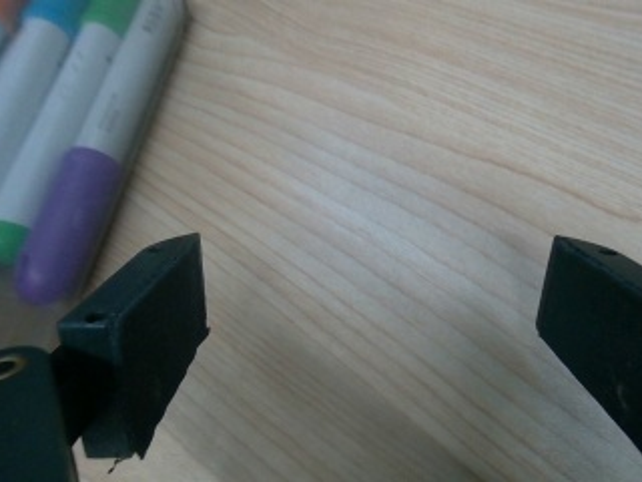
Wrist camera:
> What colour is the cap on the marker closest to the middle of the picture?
The cap is purple.
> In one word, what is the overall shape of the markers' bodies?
Cylindrical
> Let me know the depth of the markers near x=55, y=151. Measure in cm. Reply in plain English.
The camera is separated from the markers near x=55, y=151 by 13.9 centimeters.
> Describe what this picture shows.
A robot gripper's two dark jaws are open above a light wood-grain surface, with several markers lying side by side at the upper left.
